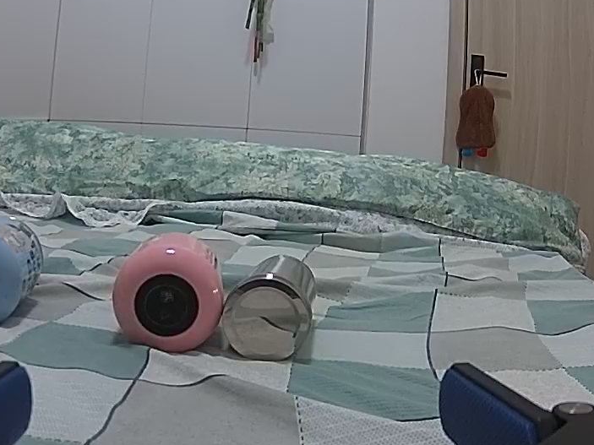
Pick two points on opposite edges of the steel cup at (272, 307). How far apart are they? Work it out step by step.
Physical size ≈ 6.3 cm
Opposite edges: (224, 302), (313, 312)
Apparent size = √((313 - 224)² + (312 - 302)²) = 90 px
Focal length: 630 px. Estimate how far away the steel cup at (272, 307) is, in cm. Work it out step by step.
Distance from the camera = focal length × physical size / apparent size = 630 × 6.3 / 90 = 44.1 cm
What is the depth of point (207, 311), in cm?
44.2
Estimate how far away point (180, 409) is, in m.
0.33
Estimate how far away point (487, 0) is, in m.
2.11
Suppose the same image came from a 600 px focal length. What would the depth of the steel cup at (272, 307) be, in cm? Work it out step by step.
Distance from the camera = focal length × physical size / apparent size = 600 × 6.3 / 90 = 42.0 cm
